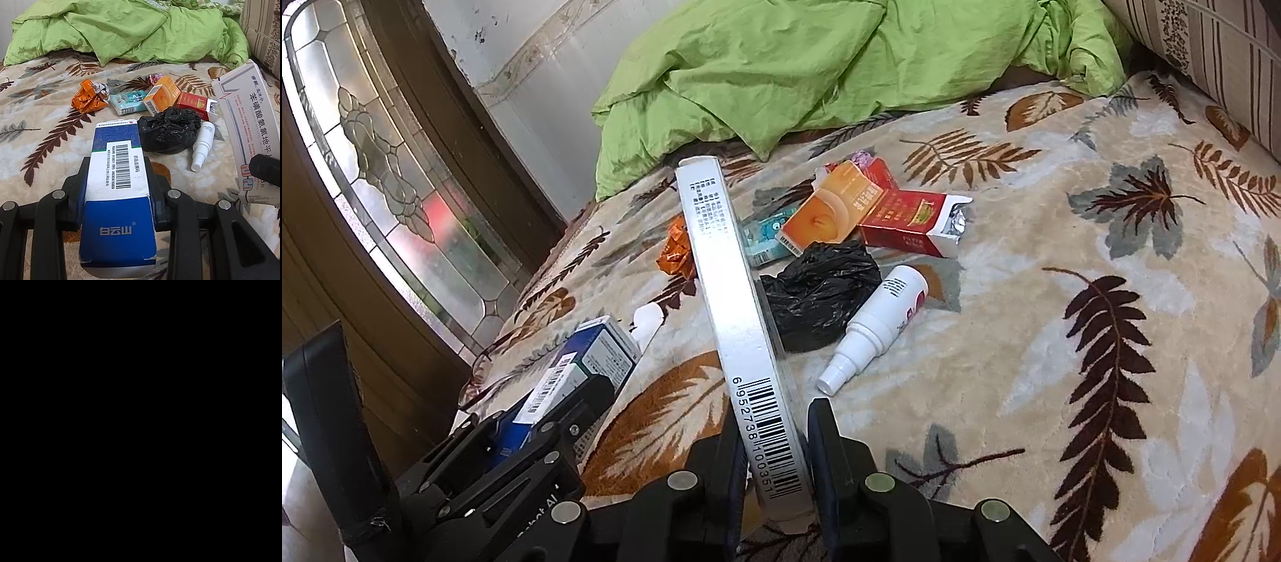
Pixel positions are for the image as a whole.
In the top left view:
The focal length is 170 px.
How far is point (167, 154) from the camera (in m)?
0.24
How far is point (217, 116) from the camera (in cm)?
29.6
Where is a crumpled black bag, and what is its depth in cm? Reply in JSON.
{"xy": [168, 130], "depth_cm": 23.1}
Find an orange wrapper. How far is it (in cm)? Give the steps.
Location: (88, 99)
Edges: (87, 112), (95, 83)
Size in the image = sqrt((95 - 87)^2 + (112 - 83)^2) = 30 px
Actual size ≈ 5.9 cm
Distance from the camera = focal length * actual size / size in the image = 170 * 5.9 / 30 = 33.4 cm
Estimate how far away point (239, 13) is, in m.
0.58
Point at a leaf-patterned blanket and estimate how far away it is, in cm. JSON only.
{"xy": [7, 144], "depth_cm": 25.5}
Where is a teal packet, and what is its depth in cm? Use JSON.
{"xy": [128, 102], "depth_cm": 32.8}
